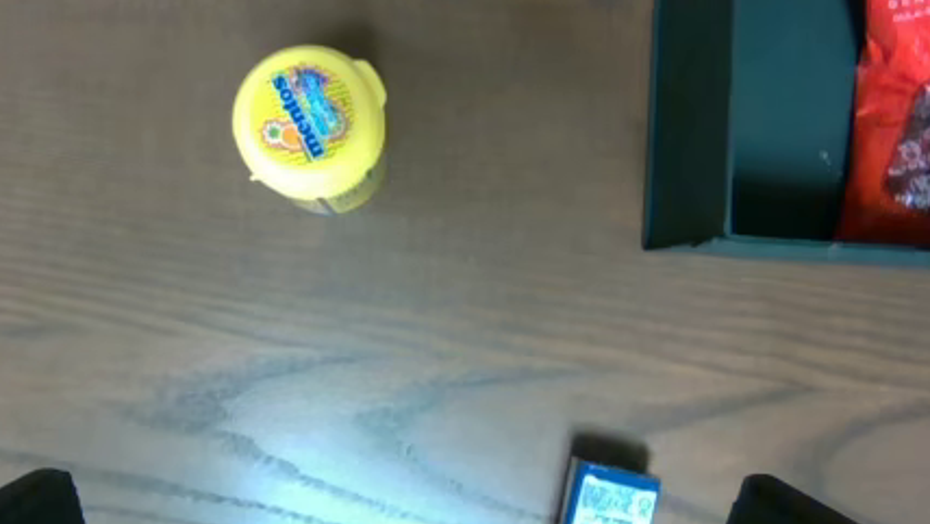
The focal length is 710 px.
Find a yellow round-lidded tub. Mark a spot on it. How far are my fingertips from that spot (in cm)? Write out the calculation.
Where the fingertips would meet: pixel (390, 511), depth ≈ 9.5 cm
Yellow round-lidded tub: pixel (309, 105), depth ≈ 25.5 cm
Forward = object depth − fingertip depth = 25.5 − 9.5 = 16.0 cm
Right of the fingertips ≈ -3.1 cm
Down from the fingertips ≈ -9.0 cm
Distance = √(forward² + right² + down²) = √(16.0² + (-3.1)² + (-9.0)²) = 18.6 cm
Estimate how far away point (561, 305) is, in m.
0.34
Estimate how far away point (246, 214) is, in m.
0.35
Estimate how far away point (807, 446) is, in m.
0.34
